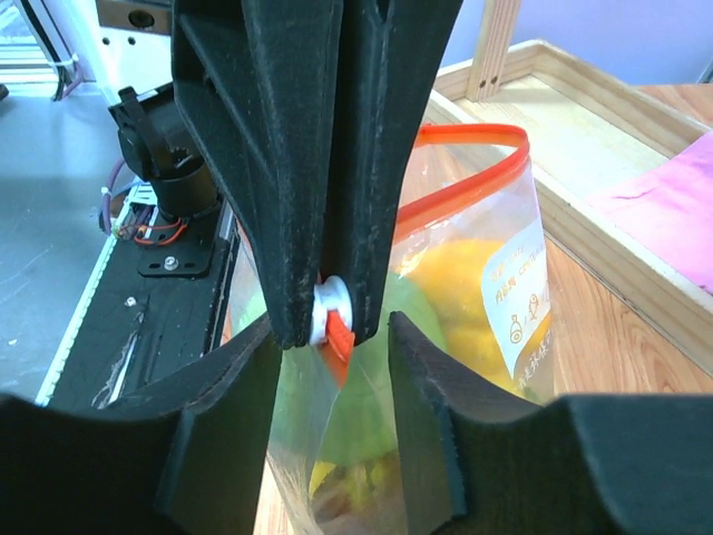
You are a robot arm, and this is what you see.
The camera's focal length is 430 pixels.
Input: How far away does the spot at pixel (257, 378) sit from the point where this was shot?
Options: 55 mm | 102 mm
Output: 102 mm
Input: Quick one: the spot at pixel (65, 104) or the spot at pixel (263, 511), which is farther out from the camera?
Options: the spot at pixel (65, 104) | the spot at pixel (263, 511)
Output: the spot at pixel (65, 104)
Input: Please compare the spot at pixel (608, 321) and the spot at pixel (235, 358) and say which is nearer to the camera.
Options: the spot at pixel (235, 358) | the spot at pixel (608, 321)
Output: the spot at pixel (235, 358)
